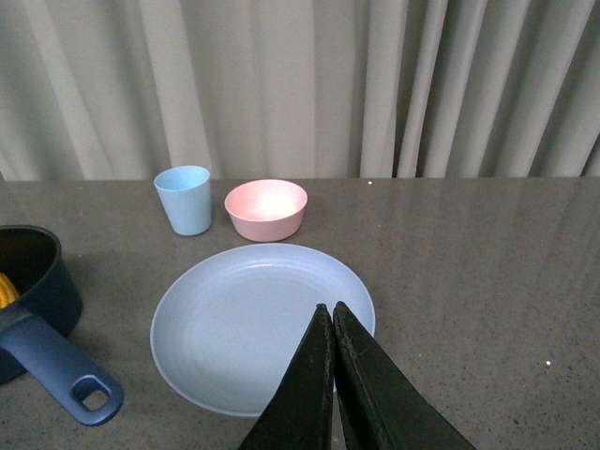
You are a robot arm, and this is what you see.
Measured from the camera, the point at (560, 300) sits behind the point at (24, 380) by 3.1 inches.
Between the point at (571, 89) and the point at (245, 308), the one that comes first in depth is the point at (245, 308).
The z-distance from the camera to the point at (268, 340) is 14.9 inches.
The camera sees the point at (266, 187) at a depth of 23.2 inches.
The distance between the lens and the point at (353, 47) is 22.7 inches.
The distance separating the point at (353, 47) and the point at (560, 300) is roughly 17.8 inches.
